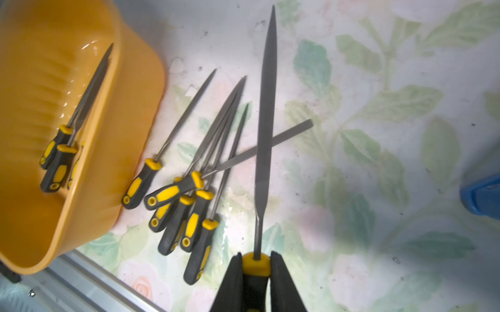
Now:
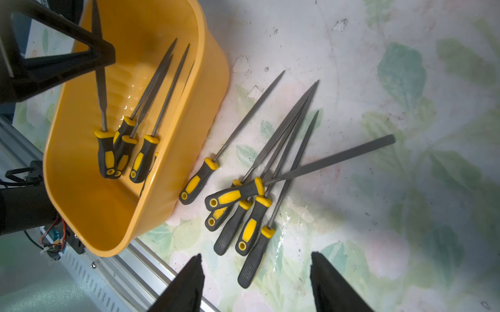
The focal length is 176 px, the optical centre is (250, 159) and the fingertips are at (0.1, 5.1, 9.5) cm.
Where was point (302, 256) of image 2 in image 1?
[246, 244]
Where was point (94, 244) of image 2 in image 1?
[19, 262]
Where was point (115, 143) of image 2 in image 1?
[50, 154]
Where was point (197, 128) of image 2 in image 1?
[131, 128]
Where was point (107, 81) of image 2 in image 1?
[36, 88]
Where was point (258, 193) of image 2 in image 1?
[196, 186]
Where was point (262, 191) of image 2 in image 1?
[200, 184]
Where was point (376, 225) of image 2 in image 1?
[305, 203]
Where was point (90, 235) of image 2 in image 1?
[14, 254]
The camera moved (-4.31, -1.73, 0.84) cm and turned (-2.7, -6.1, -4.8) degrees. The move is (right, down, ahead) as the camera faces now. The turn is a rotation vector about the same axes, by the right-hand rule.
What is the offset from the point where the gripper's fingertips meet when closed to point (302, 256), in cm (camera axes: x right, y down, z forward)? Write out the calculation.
Same point in image 1: (246, 244)
Lens distortion: small
Corrected for the turn = (246, 244) rotated by (2.7, 6.1, 4.8) degrees = (258, 234)
Parallax in x = 258 − 302 = -44 px
Pixels from centre = 258 − 250 = 8 px
Depth = (focal length × move right − pixels from centre × move ahead) ÷ parallax = (176 × (-4.31) − 8 × 0.84) ÷ (-44) = (-758.56 − 6.72) ÷ (-44) = -765.28 ÷ (-44) = 17.4 cm
Right of the camera ≈ 5.2 cm
Down from the camera ≈ 9.0 cm
From the fingertips = (right, down, depth) − fingertips = (5.2, 9.0, 17.4) − (0.1, 5.1, 9.5) = (5.1, 3.9, 7.9) cm
If I closed now, would that point be between the fingertips? no
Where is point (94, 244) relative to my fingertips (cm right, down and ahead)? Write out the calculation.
Same point in image 1: (19, 262)
Lens distortion: small
Corrected for the turn = (19, 262) rotated by (2.7, 6.1, 4.8) degrees = (62, 224)
Parallax in x = 62 − 94 = -32 px
Pixels from centre = 62 − 250 = -188 px
Depth = (focal length × move right − pixels from centre × move ahead) ÷ parallax = (176 × (-4.31) − (-188) × 0.84) ÷ (-32) = (-758.56 − (-157.92)) ÷ (-32) = -600.64 ÷ (-32) = 18.8 cm
Right of the camera ≈ -16.8 cm
Down from the camera ≈ 8.4 cm
From the fingertips = (right, down, depth) − fingertips = (-16.8, 8.4, 18.8) − (0.1, 5.1, 9.5) = (-16.9, 3.3, 9.3) cm
If I closed now, would that point be between the fingertips? no
